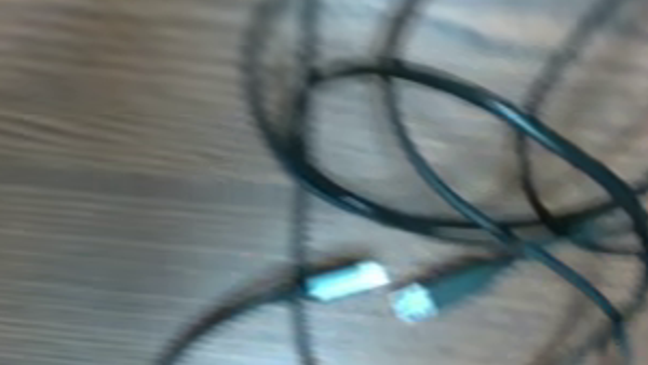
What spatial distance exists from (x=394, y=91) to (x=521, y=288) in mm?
98

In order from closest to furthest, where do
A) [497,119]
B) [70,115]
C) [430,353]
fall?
[70,115], [497,119], [430,353]

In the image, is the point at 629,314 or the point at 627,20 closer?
the point at 627,20

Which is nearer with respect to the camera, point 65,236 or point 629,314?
point 65,236

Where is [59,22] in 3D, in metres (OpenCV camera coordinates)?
(-0.096, -0.058, 0.247)

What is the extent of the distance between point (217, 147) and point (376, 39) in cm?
7.1

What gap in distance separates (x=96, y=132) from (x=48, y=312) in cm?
7.9

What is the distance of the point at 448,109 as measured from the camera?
273 millimetres

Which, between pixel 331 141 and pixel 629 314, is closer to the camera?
pixel 331 141

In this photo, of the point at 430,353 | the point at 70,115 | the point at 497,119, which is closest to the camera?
the point at 70,115

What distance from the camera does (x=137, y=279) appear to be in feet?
0.91

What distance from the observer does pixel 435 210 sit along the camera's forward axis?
0.28 metres

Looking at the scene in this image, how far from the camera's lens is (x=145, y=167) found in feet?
0.87

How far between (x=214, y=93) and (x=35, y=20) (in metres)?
0.07

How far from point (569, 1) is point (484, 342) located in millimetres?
138

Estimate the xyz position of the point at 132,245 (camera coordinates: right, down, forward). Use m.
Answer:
(-0.077, 0.025, 0.272)

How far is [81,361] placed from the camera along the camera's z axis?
0.931ft

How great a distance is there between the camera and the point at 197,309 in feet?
0.93

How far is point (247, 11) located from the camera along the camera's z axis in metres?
0.25

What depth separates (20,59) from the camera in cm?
24.8

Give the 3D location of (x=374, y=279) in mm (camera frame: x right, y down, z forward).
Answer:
(20, 40, 288)

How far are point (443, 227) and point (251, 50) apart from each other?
4.03 inches

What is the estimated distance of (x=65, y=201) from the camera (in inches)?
10.41
